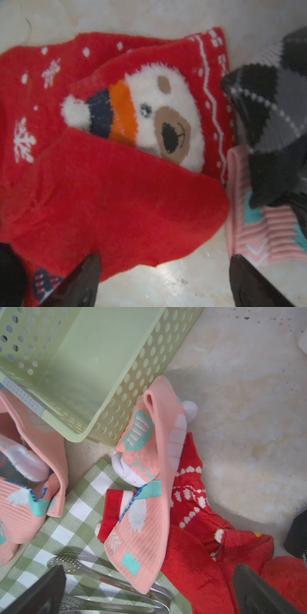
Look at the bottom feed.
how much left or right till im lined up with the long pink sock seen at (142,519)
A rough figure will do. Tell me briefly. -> Something like 11 mm left.
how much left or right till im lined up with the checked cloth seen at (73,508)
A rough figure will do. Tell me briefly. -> Something like 111 mm left.
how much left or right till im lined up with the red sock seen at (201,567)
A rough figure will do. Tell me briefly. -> Something like 49 mm right.
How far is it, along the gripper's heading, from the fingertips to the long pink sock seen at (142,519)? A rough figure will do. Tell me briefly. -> About 92 mm.
